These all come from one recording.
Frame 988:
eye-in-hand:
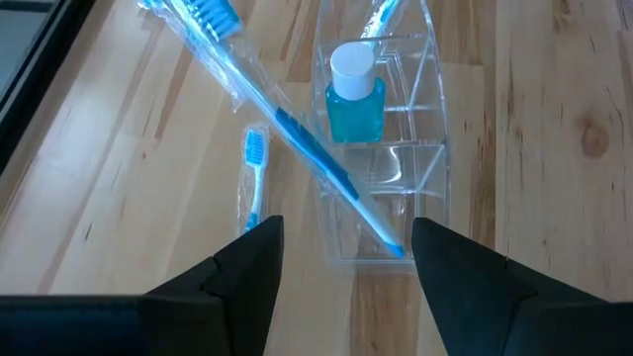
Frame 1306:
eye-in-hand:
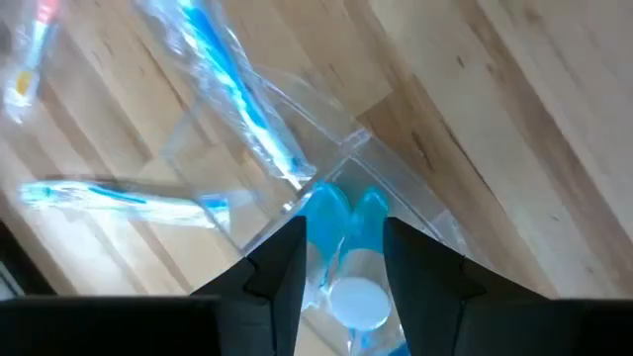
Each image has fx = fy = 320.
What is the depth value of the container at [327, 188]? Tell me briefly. Around 19.7 cm.
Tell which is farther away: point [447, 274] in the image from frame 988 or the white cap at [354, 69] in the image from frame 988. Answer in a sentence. The white cap at [354, 69] in the image from frame 988 is deeper.
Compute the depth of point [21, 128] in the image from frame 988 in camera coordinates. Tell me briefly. About 29.3 cm from the camera.
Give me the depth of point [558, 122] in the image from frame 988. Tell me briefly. Maybe 23.3 cm.
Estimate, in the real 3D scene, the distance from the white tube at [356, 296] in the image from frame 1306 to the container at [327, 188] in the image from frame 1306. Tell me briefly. approx 9.4 cm
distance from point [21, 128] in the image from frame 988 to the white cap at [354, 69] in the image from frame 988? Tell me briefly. roughly 32.2 cm
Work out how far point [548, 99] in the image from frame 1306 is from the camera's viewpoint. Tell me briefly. About 16.4 cm.
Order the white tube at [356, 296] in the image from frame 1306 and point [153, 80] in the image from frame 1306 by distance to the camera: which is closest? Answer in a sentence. The white tube at [356, 296] in the image from frame 1306 is the nearer one.
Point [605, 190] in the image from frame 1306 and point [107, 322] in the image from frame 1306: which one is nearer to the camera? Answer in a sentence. Point [107, 322] in the image from frame 1306 is closer to the camera.
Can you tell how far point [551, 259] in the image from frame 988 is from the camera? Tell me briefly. Roughly 20.2 cm from the viewpoint.
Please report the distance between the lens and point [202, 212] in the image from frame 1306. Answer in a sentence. It's roughly 22.6 cm from the lens.
